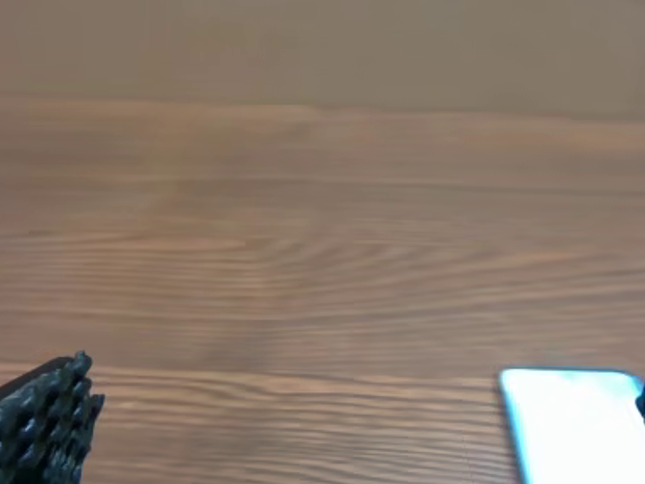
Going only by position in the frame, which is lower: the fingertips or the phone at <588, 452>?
The phone at <588, 452> is lower in the frame.
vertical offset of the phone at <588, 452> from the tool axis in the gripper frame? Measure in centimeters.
You'd move 15.9 cm down.
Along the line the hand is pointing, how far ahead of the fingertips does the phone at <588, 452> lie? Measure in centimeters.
11.4 cm from the fingertips.
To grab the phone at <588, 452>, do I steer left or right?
For the phone at <588, 452>, it's right.
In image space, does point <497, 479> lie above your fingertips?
No.
